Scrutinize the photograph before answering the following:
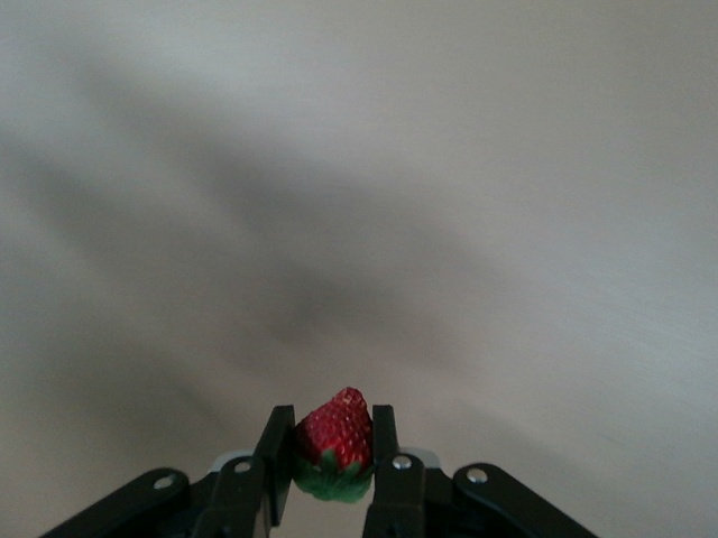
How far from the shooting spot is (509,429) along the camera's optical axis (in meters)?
0.239

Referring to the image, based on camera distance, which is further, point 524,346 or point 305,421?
point 524,346

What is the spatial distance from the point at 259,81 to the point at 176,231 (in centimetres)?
11.1

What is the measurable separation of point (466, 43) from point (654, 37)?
9.1cm

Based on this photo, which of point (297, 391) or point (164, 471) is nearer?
point (164, 471)

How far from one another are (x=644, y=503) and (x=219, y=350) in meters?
0.256

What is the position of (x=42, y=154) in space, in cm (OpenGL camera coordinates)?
(-23.4, 8.6, -31.5)

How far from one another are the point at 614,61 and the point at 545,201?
0.250ft

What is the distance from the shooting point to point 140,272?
29.6cm

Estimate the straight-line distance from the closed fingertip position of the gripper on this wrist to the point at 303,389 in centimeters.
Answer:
10.9

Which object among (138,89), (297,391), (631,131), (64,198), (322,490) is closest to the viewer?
(322,490)

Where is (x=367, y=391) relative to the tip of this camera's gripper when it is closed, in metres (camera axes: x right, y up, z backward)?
(0.014, -0.012, -0.095)

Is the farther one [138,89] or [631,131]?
[138,89]

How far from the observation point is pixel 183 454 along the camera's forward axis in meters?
0.293

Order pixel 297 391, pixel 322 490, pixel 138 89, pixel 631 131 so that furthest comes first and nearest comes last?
pixel 138 89, pixel 297 391, pixel 631 131, pixel 322 490

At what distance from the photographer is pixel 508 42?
0.229m

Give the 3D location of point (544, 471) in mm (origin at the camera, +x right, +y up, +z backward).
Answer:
(100, -110, -235)

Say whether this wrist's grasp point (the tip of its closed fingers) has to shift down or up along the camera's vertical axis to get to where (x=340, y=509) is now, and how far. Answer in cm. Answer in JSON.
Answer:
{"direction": "down", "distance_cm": 8.7}

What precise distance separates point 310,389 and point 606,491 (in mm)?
172

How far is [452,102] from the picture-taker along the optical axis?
23.8 centimetres

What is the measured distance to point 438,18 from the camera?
23.8 cm

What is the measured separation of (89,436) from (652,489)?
36.1 cm

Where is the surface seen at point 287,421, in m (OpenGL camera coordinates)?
(-0.025, -0.052, -0.147)

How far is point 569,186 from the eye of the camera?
225mm

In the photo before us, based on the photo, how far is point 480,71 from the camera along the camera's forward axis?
0.766ft

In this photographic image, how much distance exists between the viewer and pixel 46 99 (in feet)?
1.025

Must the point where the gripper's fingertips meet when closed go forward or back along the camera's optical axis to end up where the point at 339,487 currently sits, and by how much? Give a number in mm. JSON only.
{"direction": "back", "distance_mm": 29}
